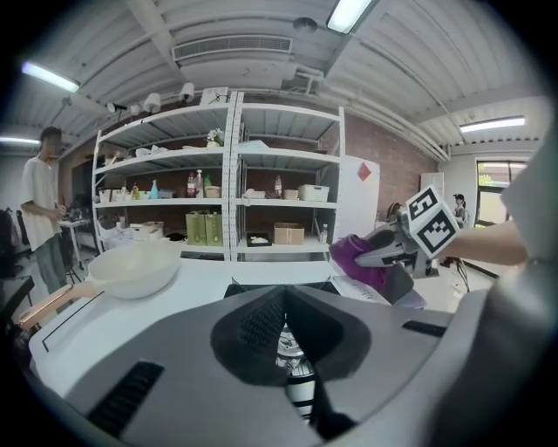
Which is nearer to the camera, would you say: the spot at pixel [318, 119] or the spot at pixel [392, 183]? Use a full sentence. Checking the spot at pixel [318, 119] against the spot at pixel [392, 183], the one with less depth is the spot at pixel [318, 119].
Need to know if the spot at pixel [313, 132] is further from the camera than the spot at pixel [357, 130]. nope
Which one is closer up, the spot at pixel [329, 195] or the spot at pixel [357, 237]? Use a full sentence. Between the spot at pixel [329, 195] and the spot at pixel [357, 237], the one more in the foreground is the spot at pixel [357, 237].
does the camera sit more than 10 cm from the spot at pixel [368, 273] yep
